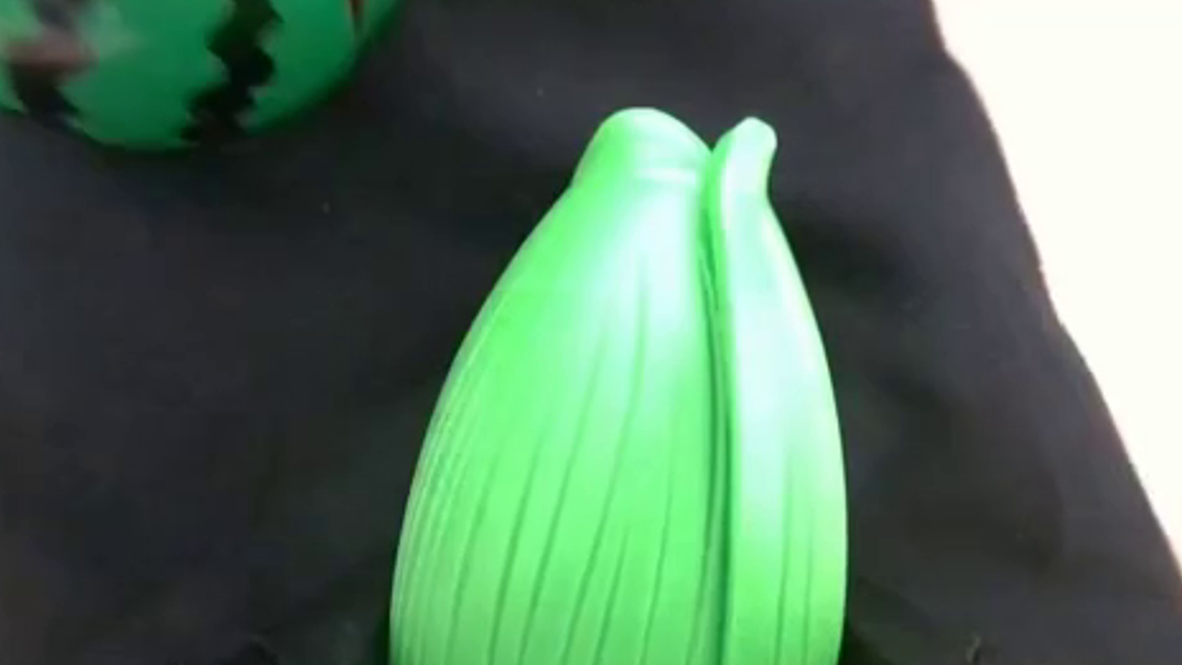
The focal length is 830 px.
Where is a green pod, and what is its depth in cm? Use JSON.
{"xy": [620, 600], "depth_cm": 7.1}
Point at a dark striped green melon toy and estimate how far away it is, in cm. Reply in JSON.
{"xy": [156, 54], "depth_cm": 7.9}
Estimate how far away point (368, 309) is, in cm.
11.4
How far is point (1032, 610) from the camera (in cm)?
12.9
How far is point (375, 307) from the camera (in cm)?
11.4
